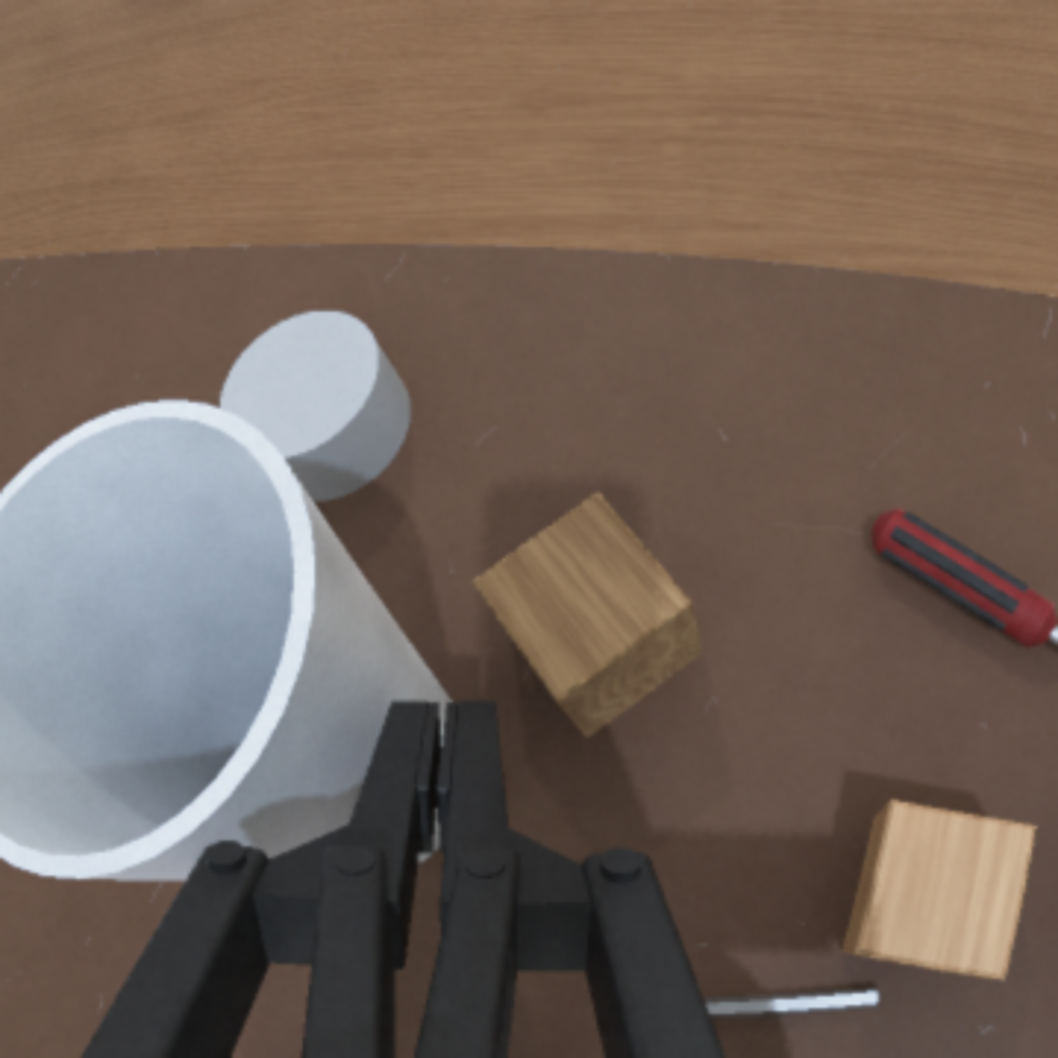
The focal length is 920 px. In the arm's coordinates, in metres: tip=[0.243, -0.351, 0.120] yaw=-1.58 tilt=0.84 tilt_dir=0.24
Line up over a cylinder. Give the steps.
Cylinder: pixel (321, 401)
Spot straight below the gripper: (548, 804)
Error right in the image: about -0.053 m
Error up in the image: about 0.103 m
Image right, in the arm's axes = (cos(yaw), sin(yaw)) = (cos(-1.58), sin(-1.58)) = (-0.009, -1.000)
Image up, in the arm's axes = (-sin(yaw), cos(yaw)) = (1.000, -0.009)
Move = error right * image right + error up * image up = -0.053 * (-0.009, -1.000) + 0.103 * (1.000, -0.009) = (0.103, 0.052) m
Target = tip + move = (0.243, -0.351) + (0.103, 0.052) = (0.346, -0.299) m
Length of the move = sqrt(0.103^2 + 0.052^2) = 0.115 m
Lined up before moving (within 0.02 m)? 0.115 >= 0.02, so no
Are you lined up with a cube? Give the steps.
Cube: pixel (592, 612)
Spot straight below the gripper: (548, 804)
Error right in the image: about 0.017 m
Error up in the image: about 0.033 m
Image right, in the arm's axes = (cos(yaw), sin(yaw)) = (cos(-1.58), sin(-1.58)) = (-0.009, -1.000)
Image up, in the arm's axes = (-sin(yaw), cos(yaw)) = (1.000, -0.009)
Move = error right * image right + error up * image up = 0.017 * (-0.009, -1.000) + 0.033 * (1.000, -0.009) = (0.033, -0.017) m
Target = tip + move = (0.243, -0.351) + (0.033, -0.017) = (0.276, -0.368) m
Length of the move = sqrt(0.033^2 + (-0.017)^2) = 0.037 m
Lined up (within 0.02 m)? 0.037 >= 0.02, so no
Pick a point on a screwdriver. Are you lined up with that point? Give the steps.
Screwdriver: pixel (1012, 609)
Spot straight below the gripper: (548, 804)
Error right in the image: about 0.107 m
Error up in the image: about 0.030 m
Image right, in the arm's axes = (cos(yaw), sin(yaw)) = (cos(-1.58), sin(-1.58)) = (-0.009, -1.000)
Image up, in the arm's axes = (-sin(yaw), cos(yaw)) = (1.000, -0.009)
Move = error right * image right + error up * image up = 0.107 * (-0.009, -1.000) + 0.030 * (1.000, -0.009) = (0.029, -0.107) m
Target = tip + move = (0.243, -0.351) + (0.029, -0.107) = (0.272, -0.458) m
Length of the move = sqrt(0.029^2 + (-0.107)^2) = 0.111 m
Lined up (within 0.02 m)? 0.111 >= 0.02, so no
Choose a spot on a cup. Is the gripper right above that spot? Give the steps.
Cup: pixel (160, 656)
Spot straight below the gripper: (548, 804)
Error right in the image: about -0.069 m
Error up in the image: about 0.023 m
Image right, in the arm's axes = (cos(yaw), sin(yaw)) = (cos(-1.58), sin(-1.58)) = (-0.009, -1.000)
Image up, in the arm's axes = (-sin(yaw), cos(yaw)) = (1.000, -0.009)
Move = error right * image right + error up * image up = -0.069 * (-0.009, -1.000) + 0.023 * (1.000, -0.009) = (0.024, 0.069) m
Target = tip + move = (0.243, -0.351) + (0.024, 0.069) = (0.267, -0.282) m
Length of the move = sqrt(0.024^2 + 0.069^2) = 0.073 m
Lined up (within 0.02 m)? 0.073 >= 0.02, so no
